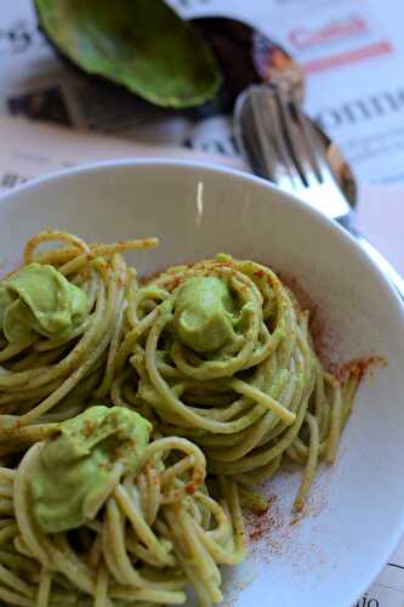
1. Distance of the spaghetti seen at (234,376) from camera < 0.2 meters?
no
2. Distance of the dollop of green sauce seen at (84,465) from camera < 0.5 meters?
yes
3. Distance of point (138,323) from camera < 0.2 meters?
no
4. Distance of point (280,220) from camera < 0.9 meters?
yes
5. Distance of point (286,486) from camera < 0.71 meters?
yes
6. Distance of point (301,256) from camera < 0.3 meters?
no
